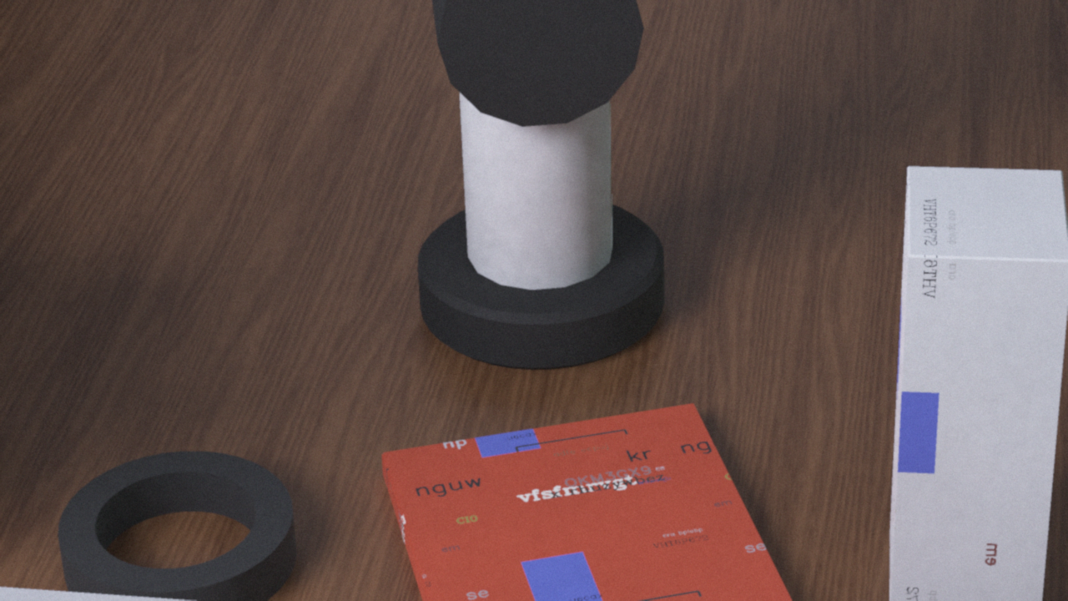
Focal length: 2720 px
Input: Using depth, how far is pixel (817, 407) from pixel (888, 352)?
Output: Approximately 0.06 m
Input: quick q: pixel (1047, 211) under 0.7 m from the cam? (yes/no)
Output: No
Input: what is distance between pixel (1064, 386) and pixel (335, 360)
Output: Approximately 0.38 m
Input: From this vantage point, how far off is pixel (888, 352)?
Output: Approximately 1.43 m
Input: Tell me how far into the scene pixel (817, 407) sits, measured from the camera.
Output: Approximately 1.39 m
